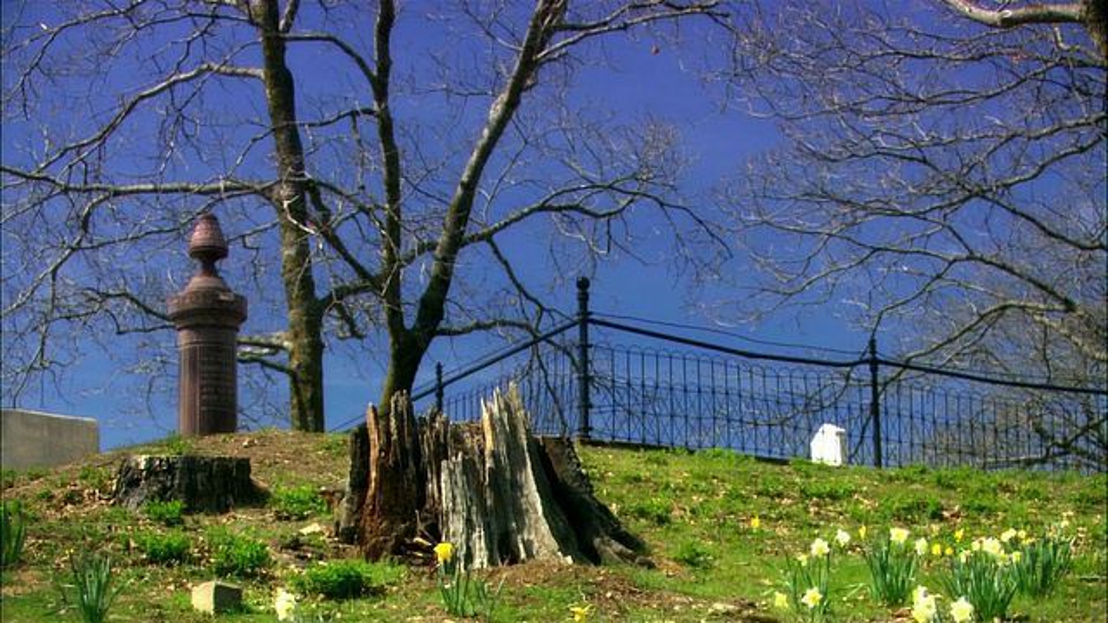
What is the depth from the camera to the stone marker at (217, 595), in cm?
671.5
